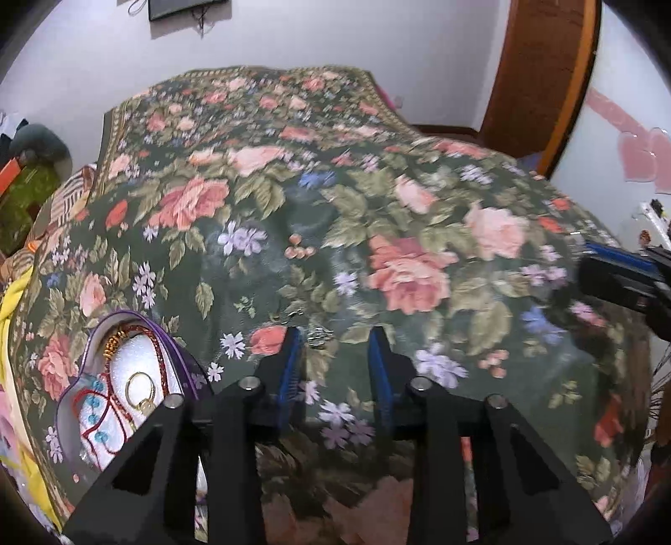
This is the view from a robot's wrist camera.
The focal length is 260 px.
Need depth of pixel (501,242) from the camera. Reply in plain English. It's 0.140 m away.
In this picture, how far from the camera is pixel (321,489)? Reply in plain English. The camera is 0.084 m from pixel (321,489).
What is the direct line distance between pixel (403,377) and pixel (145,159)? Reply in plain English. Roughly 0.508 m in a straight line.
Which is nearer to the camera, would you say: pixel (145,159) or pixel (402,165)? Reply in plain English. Going with pixel (402,165).
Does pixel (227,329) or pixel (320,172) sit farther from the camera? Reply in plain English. It would be pixel (320,172).
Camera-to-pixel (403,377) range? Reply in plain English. Depth: 0.081 m.
